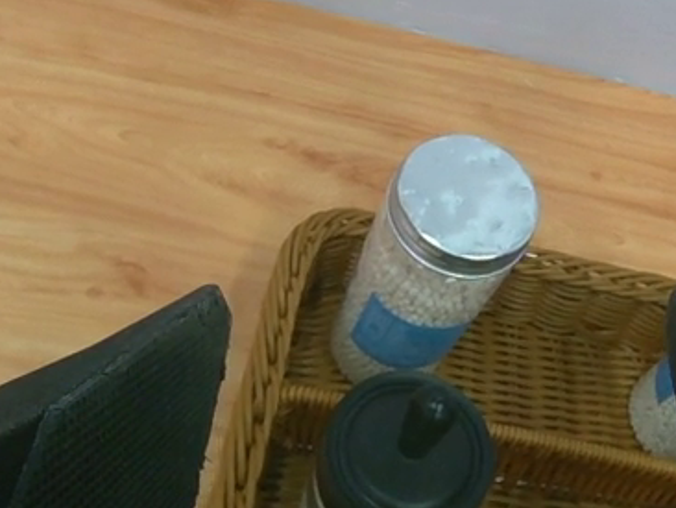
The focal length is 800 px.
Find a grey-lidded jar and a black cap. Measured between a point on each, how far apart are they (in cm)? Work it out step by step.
Grey-lidded jar: pixel (455, 222), depth ≈ 29.4 cm
Black cap: pixel (405, 453), depth ≈ 27.7 cm
Difference in the image plane ≈ 8.2 cm
Depth difference = 29.4 − 27.7 = 1.7 cm
Straight-line distance = √(difference in the image plane² + depth difference²) = √(8.2² + 1.7²) = 8.4 cm
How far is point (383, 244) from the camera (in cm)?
31.4
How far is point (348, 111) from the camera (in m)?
0.525
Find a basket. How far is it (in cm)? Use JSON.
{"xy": [553, 355], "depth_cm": 44.8}
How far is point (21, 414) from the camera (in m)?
0.084
